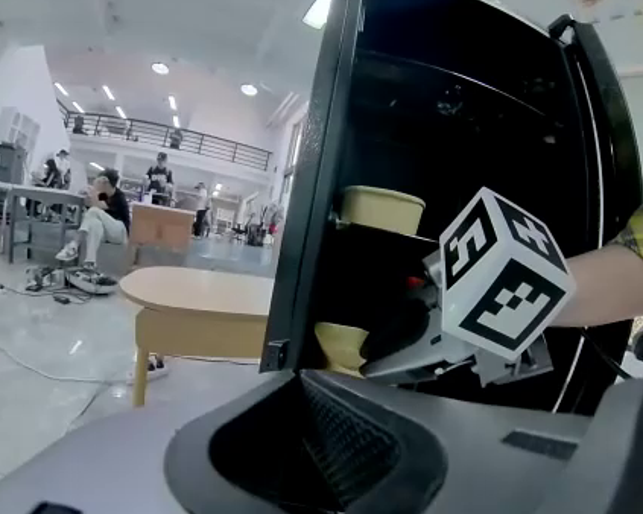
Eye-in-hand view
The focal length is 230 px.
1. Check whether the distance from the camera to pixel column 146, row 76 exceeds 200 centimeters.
Yep
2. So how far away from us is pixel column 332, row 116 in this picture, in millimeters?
182 millimeters
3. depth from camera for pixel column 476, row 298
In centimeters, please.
11.5 centimeters
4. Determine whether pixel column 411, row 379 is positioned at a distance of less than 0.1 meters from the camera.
Nope
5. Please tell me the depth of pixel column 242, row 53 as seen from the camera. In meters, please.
2.138 meters
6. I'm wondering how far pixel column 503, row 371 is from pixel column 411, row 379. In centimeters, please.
8.1 centimeters
